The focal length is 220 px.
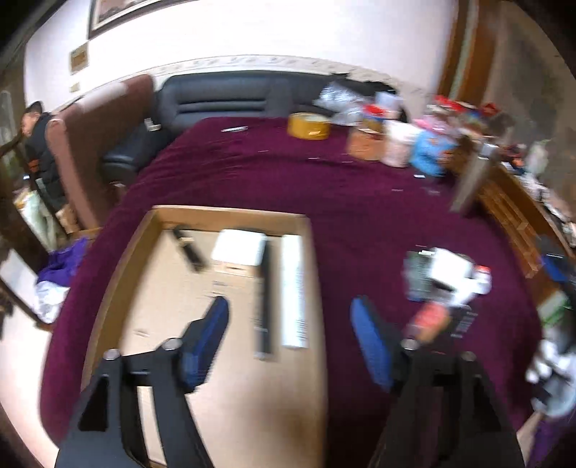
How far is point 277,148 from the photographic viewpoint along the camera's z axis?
46.9cm

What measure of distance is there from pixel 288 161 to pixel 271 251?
24.9 centimetres

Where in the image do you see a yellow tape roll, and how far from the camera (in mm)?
[309,125], 510 mm

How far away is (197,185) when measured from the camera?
0.347 meters

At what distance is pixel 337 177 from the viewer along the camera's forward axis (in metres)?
0.414

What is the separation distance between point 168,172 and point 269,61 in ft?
4.613

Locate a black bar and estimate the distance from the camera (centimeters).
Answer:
(265, 299), 21.6 centimeters

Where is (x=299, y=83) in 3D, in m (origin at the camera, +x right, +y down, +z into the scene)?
(0.067, -1.026, 1.151)

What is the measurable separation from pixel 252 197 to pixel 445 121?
485mm

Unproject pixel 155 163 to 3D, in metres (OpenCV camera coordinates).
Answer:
(-0.281, -0.168, 0.382)

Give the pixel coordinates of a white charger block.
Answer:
[239, 248]

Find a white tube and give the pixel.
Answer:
(293, 292)

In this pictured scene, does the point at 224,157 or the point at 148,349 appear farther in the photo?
the point at 224,157

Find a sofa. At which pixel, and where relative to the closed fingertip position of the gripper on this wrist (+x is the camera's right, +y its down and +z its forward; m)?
(223, 100), offset (-0.420, -0.956, 1.036)

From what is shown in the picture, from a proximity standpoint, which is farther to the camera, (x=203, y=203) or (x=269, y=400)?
(x=203, y=203)

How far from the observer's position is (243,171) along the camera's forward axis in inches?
15.33

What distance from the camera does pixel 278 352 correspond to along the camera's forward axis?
0.191 metres

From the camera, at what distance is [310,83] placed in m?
1.159

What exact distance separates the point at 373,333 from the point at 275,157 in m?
0.424

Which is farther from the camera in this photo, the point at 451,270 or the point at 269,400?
the point at 451,270

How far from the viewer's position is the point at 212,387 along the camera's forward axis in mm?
158

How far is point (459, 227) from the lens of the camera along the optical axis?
36.7 cm

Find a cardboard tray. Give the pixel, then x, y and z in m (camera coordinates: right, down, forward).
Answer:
[126, 259], at (-0.182, 0.017, 0.199)
